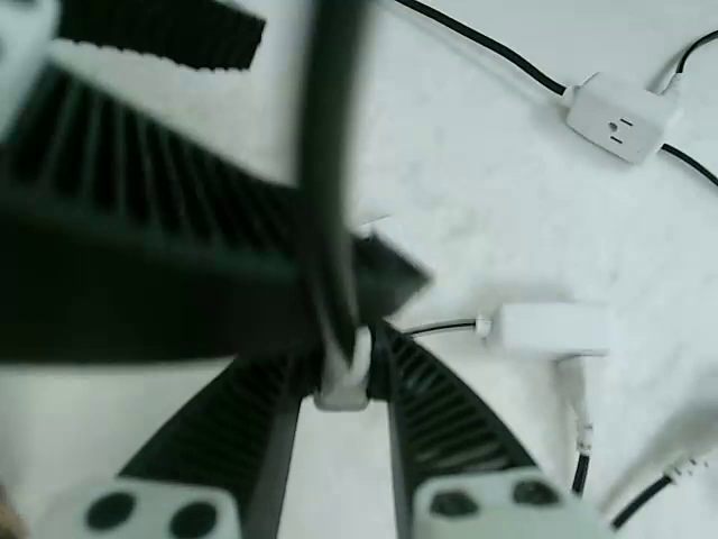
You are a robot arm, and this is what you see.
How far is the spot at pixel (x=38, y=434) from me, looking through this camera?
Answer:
22.2 cm
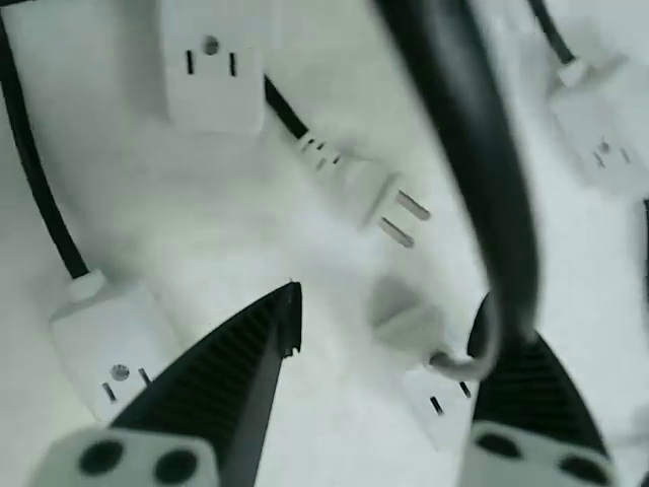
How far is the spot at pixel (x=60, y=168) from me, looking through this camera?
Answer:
15.0 cm
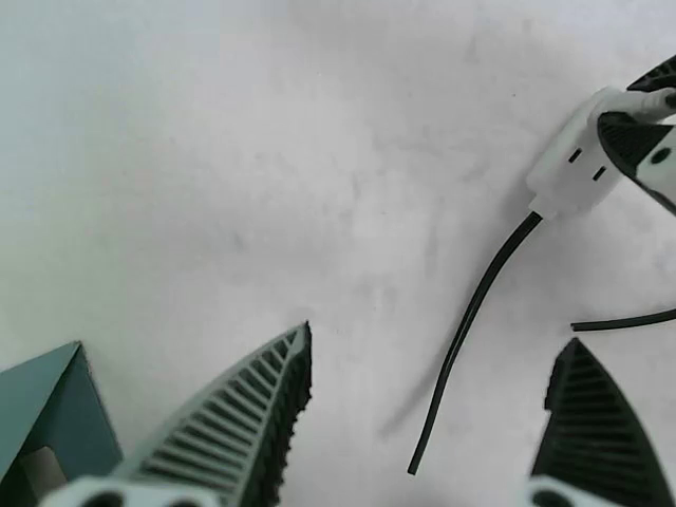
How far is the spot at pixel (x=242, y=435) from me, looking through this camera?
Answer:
8.9 cm
